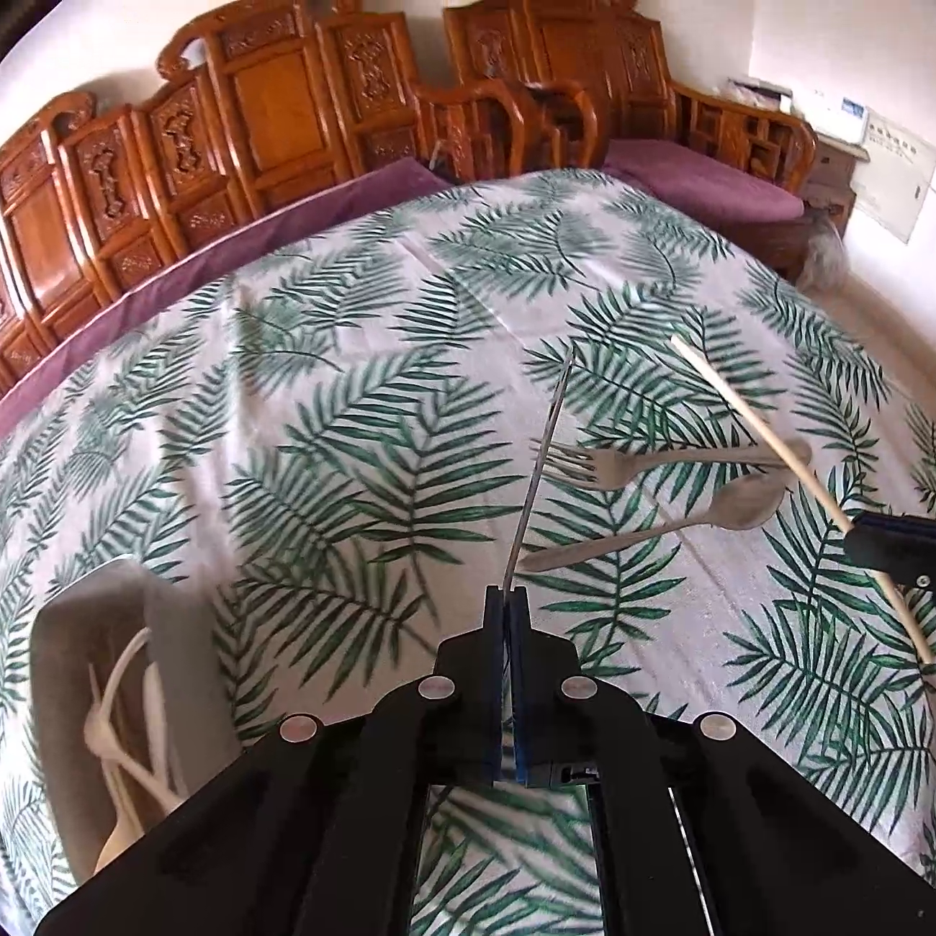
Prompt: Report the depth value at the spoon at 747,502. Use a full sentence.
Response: In this image, the depth of the spoon at 747,502 is roughly 214 millimeters.

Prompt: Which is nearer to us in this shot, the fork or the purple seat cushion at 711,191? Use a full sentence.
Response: Out of the fork and the purple seat cushion at 711,191, closest to the camera is the fork.

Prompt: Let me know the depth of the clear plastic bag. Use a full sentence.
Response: The image puts the clear plastic bag at a depth of 1122 millimeters.

